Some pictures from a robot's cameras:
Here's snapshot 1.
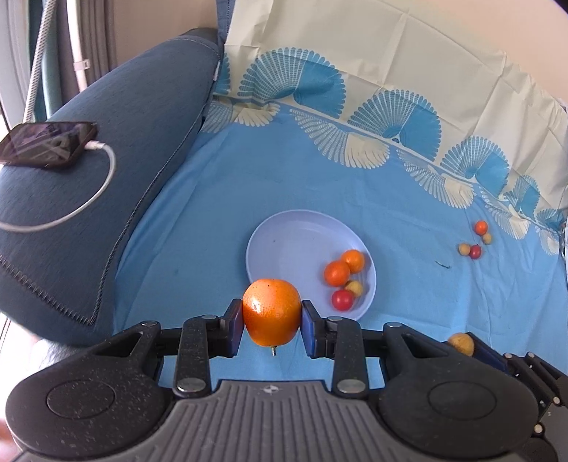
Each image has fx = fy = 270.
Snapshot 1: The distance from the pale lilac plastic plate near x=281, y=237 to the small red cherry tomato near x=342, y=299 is 0.132 m.
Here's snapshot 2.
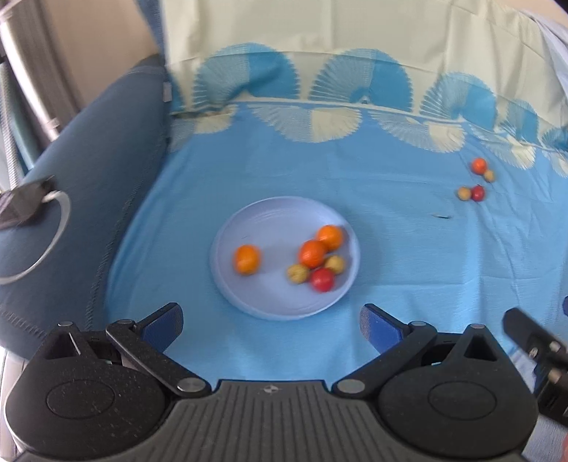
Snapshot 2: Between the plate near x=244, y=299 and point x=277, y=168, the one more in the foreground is the plate near x=244, y=299.
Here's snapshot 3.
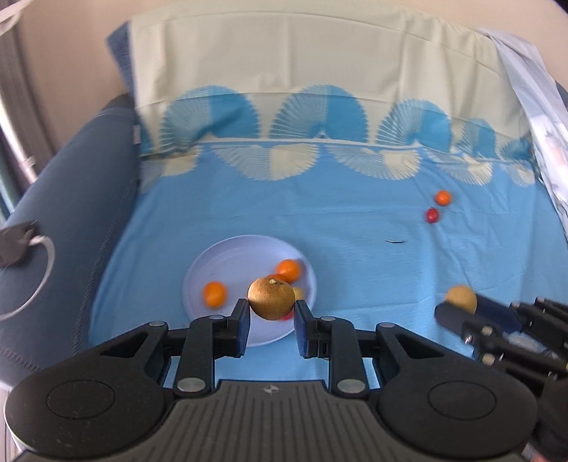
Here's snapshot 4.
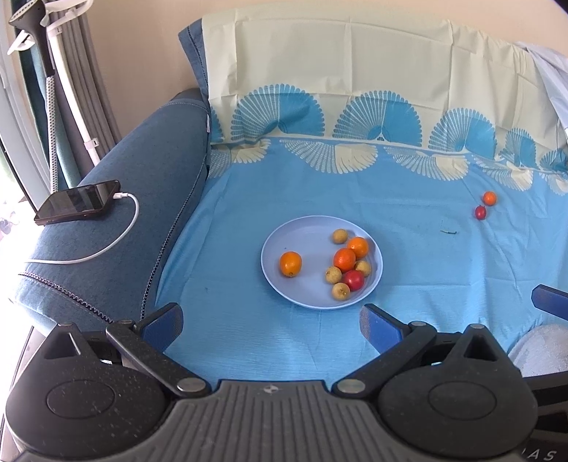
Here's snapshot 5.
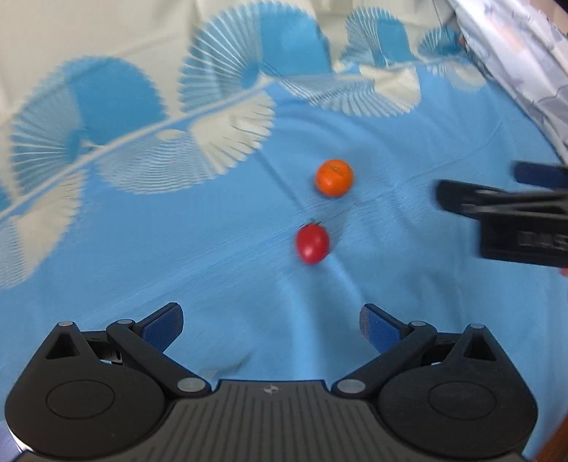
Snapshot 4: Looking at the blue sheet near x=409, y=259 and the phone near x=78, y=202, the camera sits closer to the phone.
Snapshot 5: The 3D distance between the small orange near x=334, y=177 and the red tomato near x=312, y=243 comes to 0.073 m.
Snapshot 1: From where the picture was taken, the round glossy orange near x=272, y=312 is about 0.124 m away.
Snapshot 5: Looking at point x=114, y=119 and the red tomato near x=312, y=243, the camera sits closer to the red tomato near x=312, y=243.
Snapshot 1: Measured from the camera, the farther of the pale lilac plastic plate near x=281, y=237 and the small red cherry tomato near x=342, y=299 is the pale lilac plastic plate.
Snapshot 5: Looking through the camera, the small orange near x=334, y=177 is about 0.254 m away.
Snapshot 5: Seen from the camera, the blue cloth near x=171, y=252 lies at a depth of 0.240 m.
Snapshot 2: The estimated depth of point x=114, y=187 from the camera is 0.371 m.
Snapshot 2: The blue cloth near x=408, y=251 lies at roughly 0.385 m from the camera.
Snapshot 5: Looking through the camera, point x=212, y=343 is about 0.193 m away.
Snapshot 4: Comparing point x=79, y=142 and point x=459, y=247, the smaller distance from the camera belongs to point x=459, y=247.
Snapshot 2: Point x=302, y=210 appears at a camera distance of 0.419 m.
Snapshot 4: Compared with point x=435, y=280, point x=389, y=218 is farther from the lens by 0.114 m.
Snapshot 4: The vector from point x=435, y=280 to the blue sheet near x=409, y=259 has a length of 0.062 m.
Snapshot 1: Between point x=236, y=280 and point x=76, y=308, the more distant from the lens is point x=236, y=280.
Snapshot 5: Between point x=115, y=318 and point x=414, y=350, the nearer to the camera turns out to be point x=414, y=350.
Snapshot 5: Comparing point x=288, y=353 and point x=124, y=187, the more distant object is point x=124, y=187.
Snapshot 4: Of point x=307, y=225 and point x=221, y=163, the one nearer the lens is point x=307, y=225.
